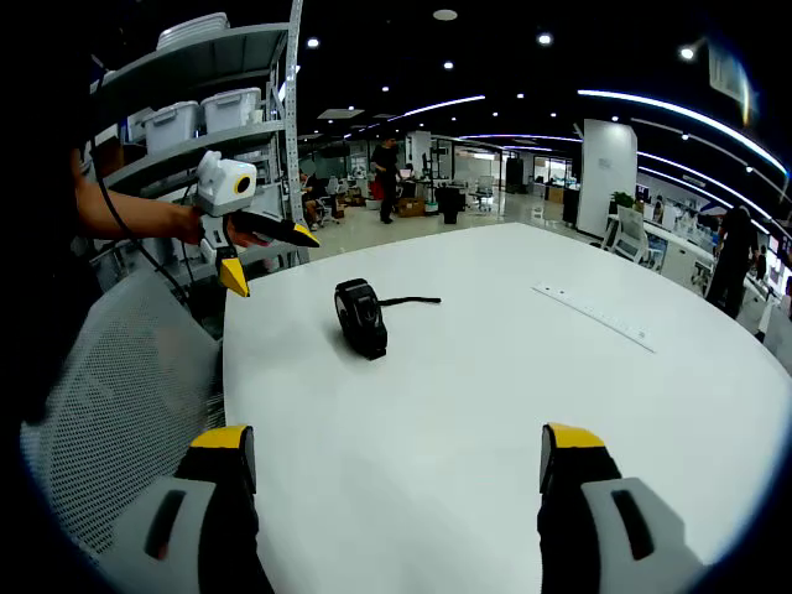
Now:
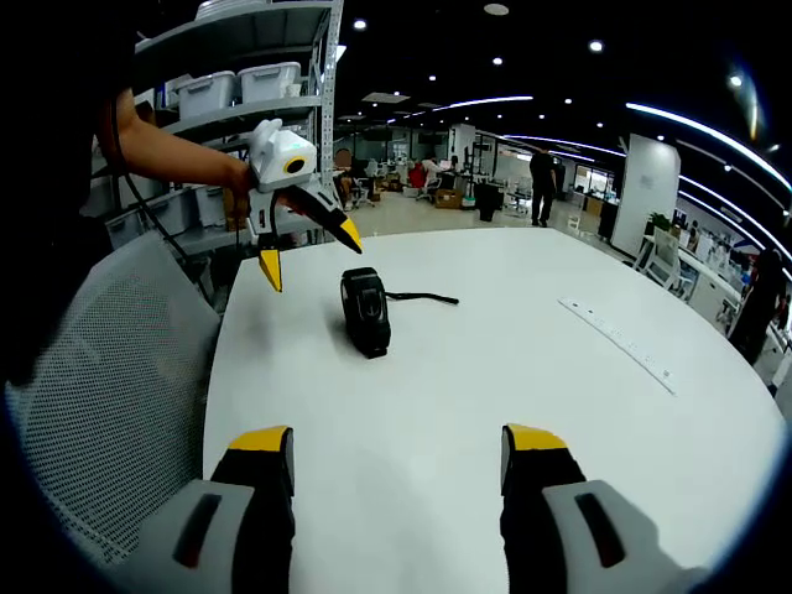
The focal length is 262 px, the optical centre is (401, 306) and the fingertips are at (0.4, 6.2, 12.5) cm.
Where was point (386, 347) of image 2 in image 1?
[385, 348]
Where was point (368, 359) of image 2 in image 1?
[369, 361]
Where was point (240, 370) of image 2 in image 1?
[246, 388]
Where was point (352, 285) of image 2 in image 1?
[347, 295]
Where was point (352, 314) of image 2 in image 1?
[349, 322]
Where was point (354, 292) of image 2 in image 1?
[350, 301]
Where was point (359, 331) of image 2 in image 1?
[358, 336]
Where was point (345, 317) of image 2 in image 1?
[342, 326]
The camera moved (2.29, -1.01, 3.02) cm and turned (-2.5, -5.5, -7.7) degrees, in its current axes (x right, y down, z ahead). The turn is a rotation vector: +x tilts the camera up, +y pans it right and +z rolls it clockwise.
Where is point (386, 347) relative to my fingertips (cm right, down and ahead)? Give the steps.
Same point in image 1: (385, 348)
Lens distortion: small
Corrected for the turn = (385, 348) rotated by (2.5, 5.5, 7.7) degrees = (405, 335)
Parallax in x = 405 - 386 = 19 px
Pixels from centre = 405 - 401 = 4 px
Depth = (focal length * move right - pixels from centre * move ahead) / parallax = (262 * 2.29 - 4 * 3.02) / 19 = (599.98 - 12.08) / 19 = 587.9 / 19 = 30.9 cm
Right of the camera = (x - centre x) * depth / focal length = (386 - 401) * 30.9 / 262 = -1.8 cm
Down from the camera = (y - centre y) * depth / focal length = (347 - 306) * 30.9 / 262 = 4.8 cm
Offset = (right, down, depth) - fingertips = (-1.8, 4.8, 30.9) - (0.4, 6.2, 12.5) = (-2.2, -1.4, 18.4) cm
Between the fingers? no
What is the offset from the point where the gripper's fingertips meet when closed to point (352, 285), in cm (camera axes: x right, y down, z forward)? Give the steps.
Same point in image 1: (347, 295)
Lens distortion: small
Corrected for the turn = (347, 295) rotated by (2.5, 5.5, 7.7) degrees = (375, 278)
Parallax in x = 375 - 352 = 23 px
Pixels from centre = 375 - 401 = -26 px
Depth = (focal length * move right - pixels from centre * move ahead) / parallax = (262 * 2.29 - (-26) * 3.02) / 23 = (599.98 - (-78.52)) / 23 = 678.5 / 23 = 29.5 cm
Right of the camera = (x - centre x) * depth / focal length = (352 - 401) * 29.5 / 262 = -5.5 cm
Down from the camera = (y - centre y) * depth / focal length = (285 - 306) * 29.5 / 262 = -2.4 cm
Offset = (right, down, depth) - fingertips = (-5.5, -2.4, 29.5) - (0.4, 6.2, 12.5) = (-5.9, -8.6, 17.0) cm
Between the fingers? no
